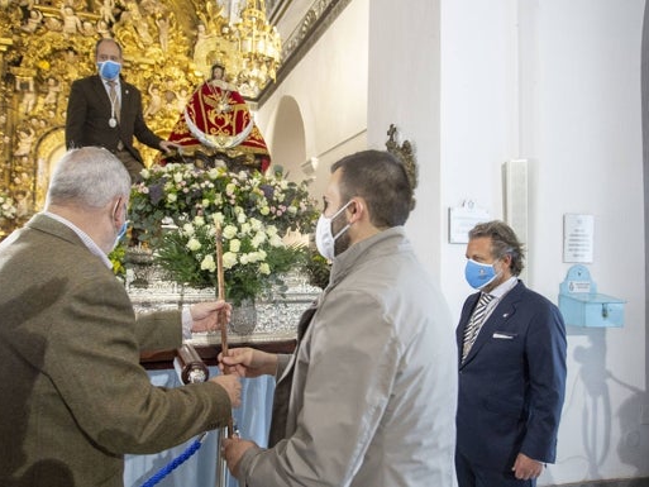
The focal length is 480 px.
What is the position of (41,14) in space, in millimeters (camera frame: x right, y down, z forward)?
(-5942, -4799, 9944)

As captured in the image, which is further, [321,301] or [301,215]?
[301,215]

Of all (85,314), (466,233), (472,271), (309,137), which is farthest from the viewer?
(309,137)

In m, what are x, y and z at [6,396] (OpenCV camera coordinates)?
(-0.91, 0.44, 1.36)

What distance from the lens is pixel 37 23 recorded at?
9903mm

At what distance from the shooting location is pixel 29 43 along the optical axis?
32.2 feet

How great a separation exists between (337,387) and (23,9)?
39.2 ft

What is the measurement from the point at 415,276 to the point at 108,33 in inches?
436

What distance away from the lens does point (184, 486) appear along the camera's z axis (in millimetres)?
2889

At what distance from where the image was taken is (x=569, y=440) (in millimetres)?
3467

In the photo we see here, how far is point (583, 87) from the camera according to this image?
11.9ft

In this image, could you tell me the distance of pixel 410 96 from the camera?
12.9 ft

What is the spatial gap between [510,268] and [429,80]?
1641mm

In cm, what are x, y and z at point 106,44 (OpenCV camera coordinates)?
(-189, -173, 415)

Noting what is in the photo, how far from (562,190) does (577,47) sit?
3.50 feet

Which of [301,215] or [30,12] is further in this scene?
[30,12]

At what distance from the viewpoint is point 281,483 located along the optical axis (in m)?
1.32

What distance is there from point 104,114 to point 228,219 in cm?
199

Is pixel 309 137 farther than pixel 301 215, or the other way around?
pixel 309 137

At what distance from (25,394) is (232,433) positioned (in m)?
0.65

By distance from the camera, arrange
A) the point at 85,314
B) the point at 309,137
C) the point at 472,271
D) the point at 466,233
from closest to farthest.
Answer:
the point at 85,314
the point at 472,271
the point at 466,233
the point at 309,137

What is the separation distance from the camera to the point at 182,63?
10.7 meters

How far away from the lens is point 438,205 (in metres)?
3.52
